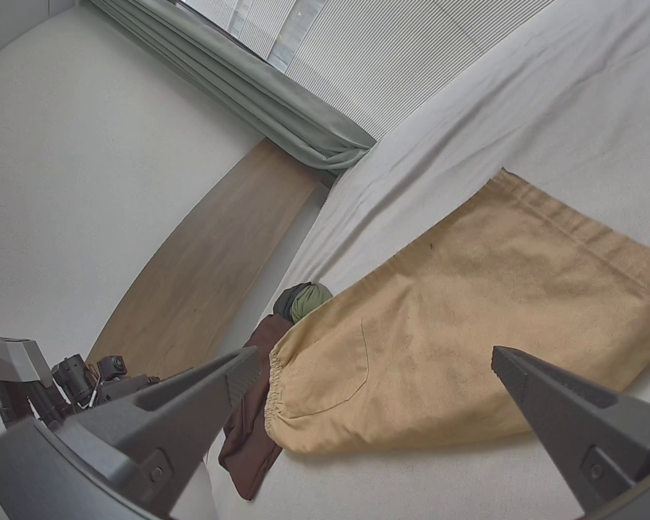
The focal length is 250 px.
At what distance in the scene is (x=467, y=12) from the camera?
0.558 meters

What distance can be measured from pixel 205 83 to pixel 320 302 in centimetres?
136.3

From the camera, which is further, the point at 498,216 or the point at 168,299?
the point at 168,299

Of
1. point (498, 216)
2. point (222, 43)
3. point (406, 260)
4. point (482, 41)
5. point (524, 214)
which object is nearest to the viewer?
point (524, 214)

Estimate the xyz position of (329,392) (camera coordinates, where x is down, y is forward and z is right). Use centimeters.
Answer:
(16.9, 30.8, 0.1)

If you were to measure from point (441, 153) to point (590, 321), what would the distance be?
16.80 inches

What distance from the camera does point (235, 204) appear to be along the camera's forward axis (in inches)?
43.84

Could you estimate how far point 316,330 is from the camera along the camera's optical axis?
0.407m

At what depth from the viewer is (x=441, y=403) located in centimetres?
15.6

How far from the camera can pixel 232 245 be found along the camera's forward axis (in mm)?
1058

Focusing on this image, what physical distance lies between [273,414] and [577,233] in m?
0.435

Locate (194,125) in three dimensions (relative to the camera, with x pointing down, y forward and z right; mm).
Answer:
(-675, 1165, -721)

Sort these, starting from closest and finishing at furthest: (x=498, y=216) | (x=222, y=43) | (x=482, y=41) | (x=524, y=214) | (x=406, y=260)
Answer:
(x=524, y=214) < (x=498, y=216) < (x=406, y=260) < (x=482, y=41) < (x=222, y=43)

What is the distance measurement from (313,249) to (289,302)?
31.2cm

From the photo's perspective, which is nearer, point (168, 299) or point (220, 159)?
point (168, 299)

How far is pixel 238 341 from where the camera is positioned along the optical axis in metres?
0.972

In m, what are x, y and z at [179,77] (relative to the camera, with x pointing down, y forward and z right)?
(-1.036, 1.185, -0.931)

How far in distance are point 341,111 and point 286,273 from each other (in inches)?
34.16

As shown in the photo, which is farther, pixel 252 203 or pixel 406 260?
pixel 252 203

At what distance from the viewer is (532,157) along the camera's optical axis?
21.5 centimetres

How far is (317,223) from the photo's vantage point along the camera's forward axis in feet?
3.549

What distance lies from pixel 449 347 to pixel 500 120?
376 millimetres

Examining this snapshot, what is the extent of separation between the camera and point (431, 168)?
0.436 metres
